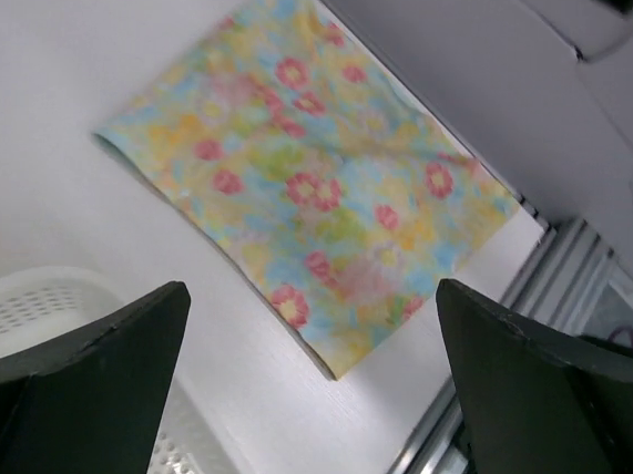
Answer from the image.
### Estimate the distance from the camera to pixel (x=456, y=315). (Unit: meters) Answer in a sentence.
The z-distance from the camera to pixel (x=456, y=315) is 0.128 m.

### Estimate the distance from the camera to pixel (x=57, y=260). (Unit: meters) Answer in a sentence.
The z-distance from the camera to pixel (x=57, y=260) is 0.406 m.

### Estimate the distance from the camera to pixel (x=409, y=148). (Unit: meters) Answer in a sentence.
The z-distance from the camera to pixel (x=409, y=148) is 0.573 m.

### Estimate the distance from the camera to pixel (x=2, y=348). (Unit: meters) Answer in a sentence.
The z-distance from the camera to pixel (x=2, y=348) is 0.365 m.

